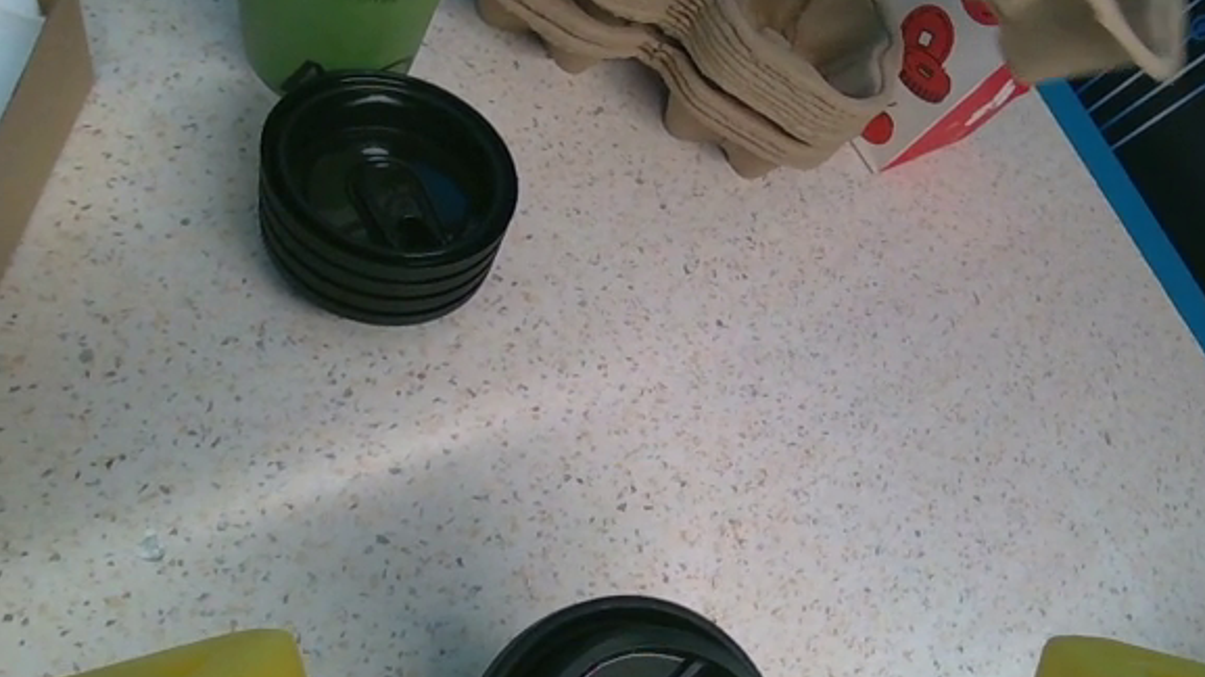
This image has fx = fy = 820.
<question>To drag the lidless green paper cup at <324, 3> across to the round black plastic lid at <379, 164>, does it go up or down in the image?</question>
<answer>down</answer>
<question>Is the round black plastic lid at <379, 164> thinner than 0.19 m across?</question>
<answer>yes</answer>
<question>Tell me: right or left, which way does the lidless green paper cup at <324, 3> have to move to be centred across the width of the photo?</question>
<answer>right</answer>
<question>Which side of the image should the round black plastic lid at <379, 164> move toward to become horizontally centred?</question>
<answer>right</answer>
